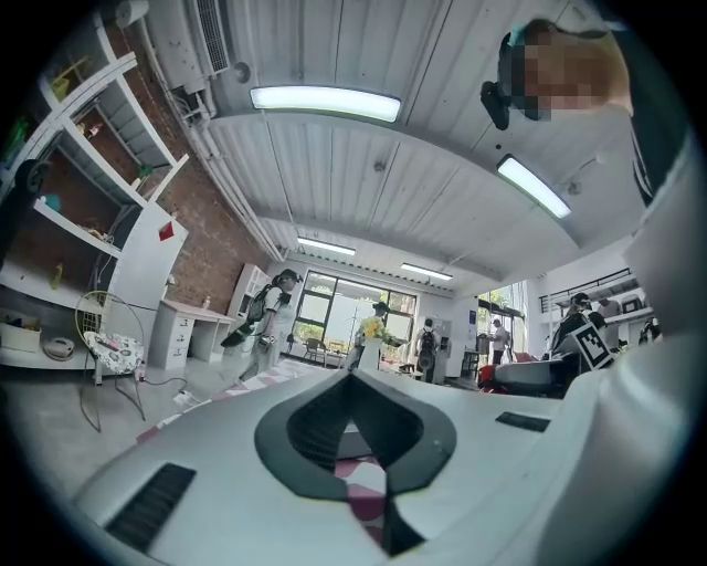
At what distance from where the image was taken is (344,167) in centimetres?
197.5

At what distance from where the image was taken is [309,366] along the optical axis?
87.6 centimetres

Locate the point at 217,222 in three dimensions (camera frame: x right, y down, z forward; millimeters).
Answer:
(-2419, -1034, 2331)

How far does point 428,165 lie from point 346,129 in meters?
1.03

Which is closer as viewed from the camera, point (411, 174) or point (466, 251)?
point (411, 174)

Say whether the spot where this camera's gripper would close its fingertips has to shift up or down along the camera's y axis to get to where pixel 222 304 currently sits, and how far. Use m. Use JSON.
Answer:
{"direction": "down", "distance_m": 0.425}

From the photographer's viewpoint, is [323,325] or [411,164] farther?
[323,325]

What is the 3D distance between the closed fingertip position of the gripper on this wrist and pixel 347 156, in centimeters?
235.3

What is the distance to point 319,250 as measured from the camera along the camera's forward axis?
4628 millimetres

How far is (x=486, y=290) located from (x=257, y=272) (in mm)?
6040

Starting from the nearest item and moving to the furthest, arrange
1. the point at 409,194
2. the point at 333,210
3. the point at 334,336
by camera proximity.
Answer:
the point at 409,194
the point at 333,210
the point at 334,336

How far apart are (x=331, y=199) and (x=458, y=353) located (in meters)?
5.43

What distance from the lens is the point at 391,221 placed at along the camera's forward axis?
285.0cm

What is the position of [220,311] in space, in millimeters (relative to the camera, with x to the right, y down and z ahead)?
(-2835, 615, 2912)

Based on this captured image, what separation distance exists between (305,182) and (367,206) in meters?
1.06

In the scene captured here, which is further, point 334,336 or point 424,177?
point 334,336

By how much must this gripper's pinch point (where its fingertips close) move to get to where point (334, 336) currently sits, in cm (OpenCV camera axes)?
(-64.1, 155.1, 461.7)

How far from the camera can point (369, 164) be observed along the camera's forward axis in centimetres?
185.9

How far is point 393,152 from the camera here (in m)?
1.63

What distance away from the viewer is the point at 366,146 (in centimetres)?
163.5

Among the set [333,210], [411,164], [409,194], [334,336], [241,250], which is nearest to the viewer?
[411,164]

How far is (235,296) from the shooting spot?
3.25 meters

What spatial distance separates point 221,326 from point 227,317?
18.8 cm

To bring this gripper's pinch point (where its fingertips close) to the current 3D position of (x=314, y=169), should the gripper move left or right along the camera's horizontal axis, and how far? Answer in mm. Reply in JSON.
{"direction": "left", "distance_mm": 598}

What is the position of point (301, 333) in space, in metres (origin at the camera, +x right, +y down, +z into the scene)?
(-1.649, 1.551, 4.774)

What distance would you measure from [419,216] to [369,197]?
0.87 metres

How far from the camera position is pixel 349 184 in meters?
2.24
